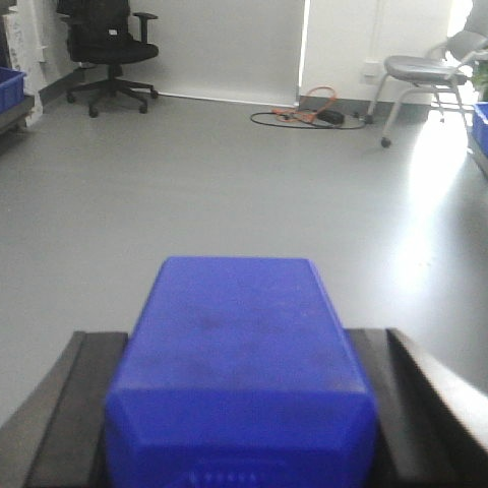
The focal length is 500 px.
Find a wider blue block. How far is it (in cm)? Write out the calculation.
Position in the image: (239, 390)
Edges: (116, 372), (362, 372)
Span in the image = 362 - 116 = 246 px
Physical span: about 4.0 cm
Depth = focal length * physical span / span in the image = 500 * 4.0 / 246 = 8.1 cm
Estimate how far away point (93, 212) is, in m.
2.17
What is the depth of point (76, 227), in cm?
207.0
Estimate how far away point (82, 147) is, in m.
2.80
